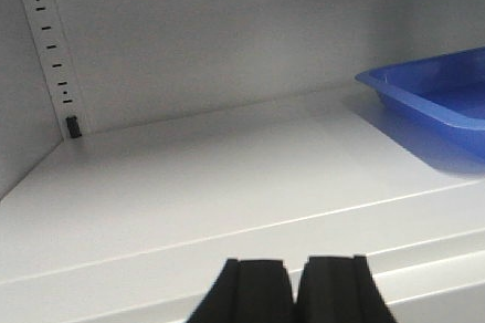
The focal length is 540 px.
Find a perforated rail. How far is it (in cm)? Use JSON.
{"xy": [48, 27], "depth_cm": 57.0}
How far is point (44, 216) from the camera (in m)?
0.36
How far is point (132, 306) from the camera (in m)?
0.23
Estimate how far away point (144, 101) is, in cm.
60.3
